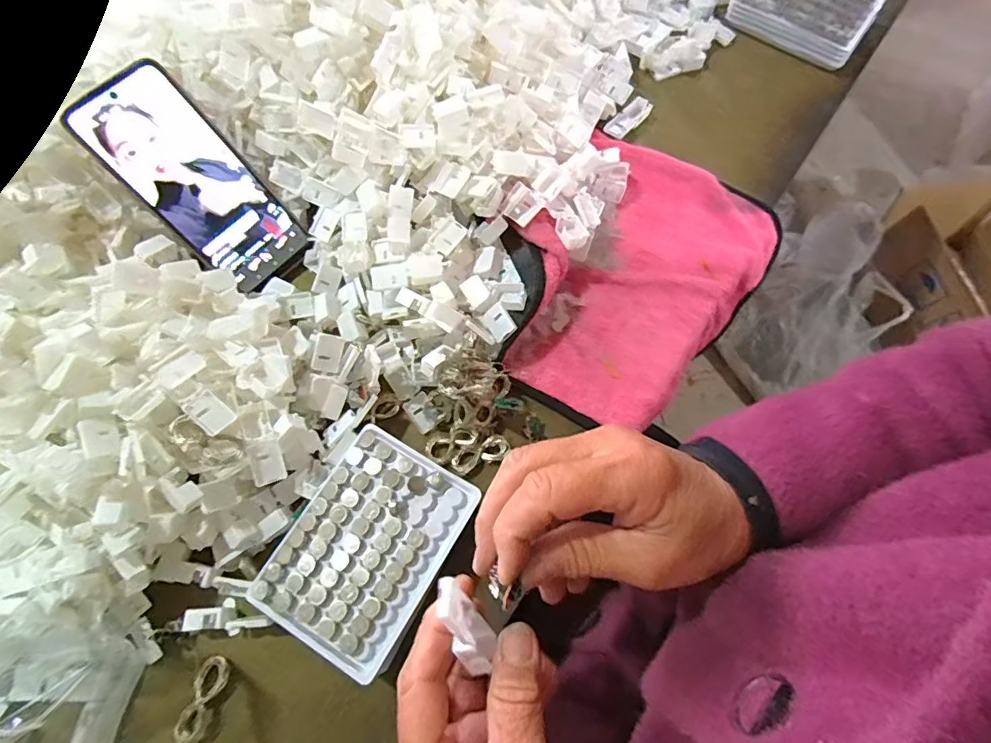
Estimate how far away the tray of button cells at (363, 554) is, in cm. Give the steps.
Edges: (430, 459), (306, 645)
True size parallel to the image plane ≈ 14.4 cm
Size in the image = √((430 - 306)² + (645 - 459)²) = 224 px
Focal length ≈ 510 px
Distance from the camera = focal length × true size / size in the image = 510 × 14.4 / 224 = 32.8 cm
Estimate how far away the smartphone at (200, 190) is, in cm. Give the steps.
Edges: (102, 84), (278, 276)
True size parallel to the image plane ≈ 19.6 cm
Size in the image = √((278 - 102)² + (276 - 84)²) = 260 px
Distance from the camera = focal length × true size / size in the image = 510 × 19.6 / 260 = 38.4 cm
